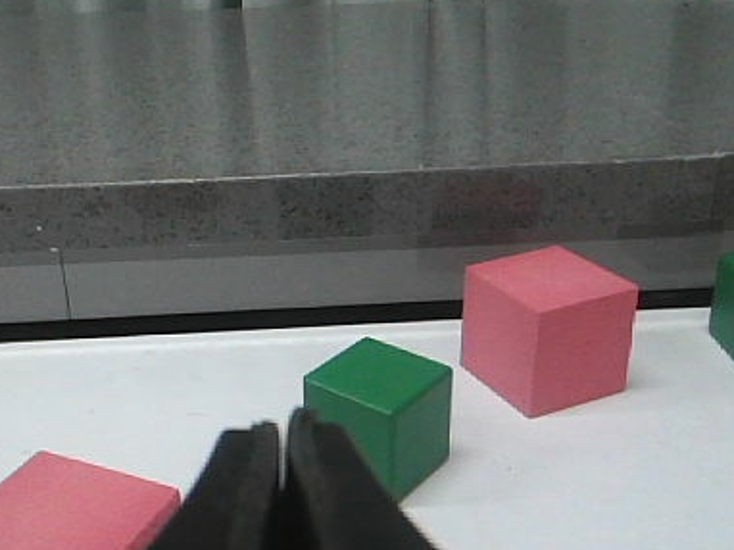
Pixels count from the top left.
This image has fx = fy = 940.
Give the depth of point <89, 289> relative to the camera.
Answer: 544 mm.
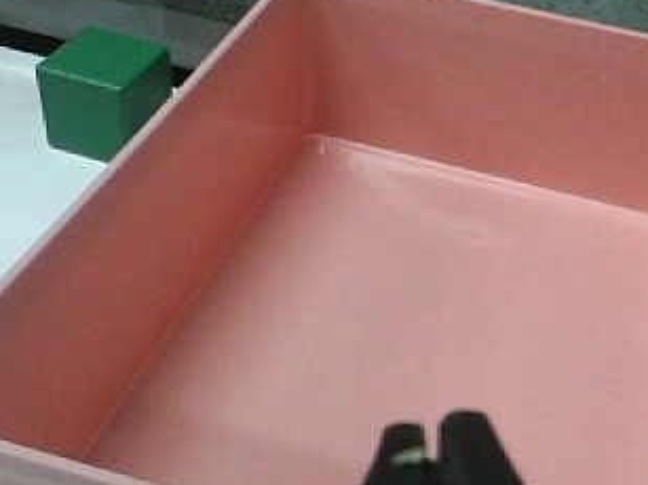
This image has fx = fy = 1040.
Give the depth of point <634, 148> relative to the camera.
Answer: 523 mm.
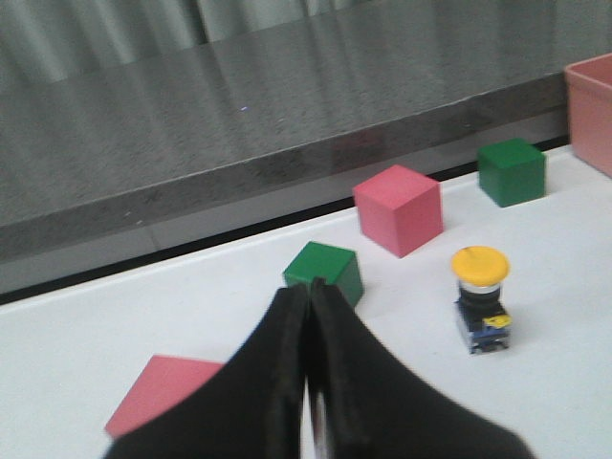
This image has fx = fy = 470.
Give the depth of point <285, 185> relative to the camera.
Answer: 519 mm.
